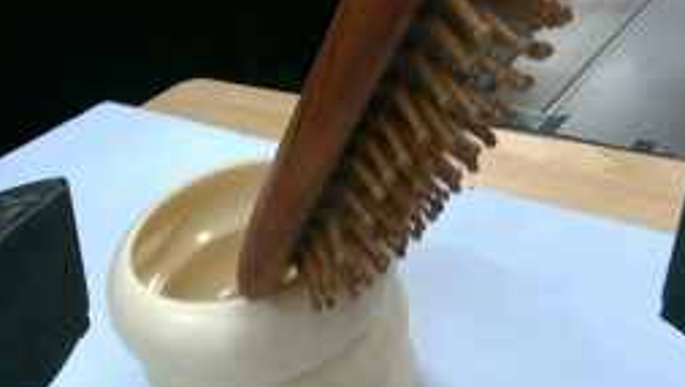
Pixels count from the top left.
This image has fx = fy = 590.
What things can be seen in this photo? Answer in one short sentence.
A wooden hairbrush, a cream-coloured cup, a white sheet on a light wooden surface, and dark gripper fingers at the edges.
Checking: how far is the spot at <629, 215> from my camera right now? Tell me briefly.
Roughly 33.2 cm from the viewpoint.
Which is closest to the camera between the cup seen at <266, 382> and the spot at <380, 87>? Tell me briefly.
the spot at <380, 87>
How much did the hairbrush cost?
Can't tell from the photo.
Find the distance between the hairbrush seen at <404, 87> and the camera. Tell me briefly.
It's roughly 11.8 cm from the lens.
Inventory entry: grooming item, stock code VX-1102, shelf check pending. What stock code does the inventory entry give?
VX-1102
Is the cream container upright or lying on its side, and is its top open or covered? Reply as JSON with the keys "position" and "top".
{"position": "upright", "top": "open"}
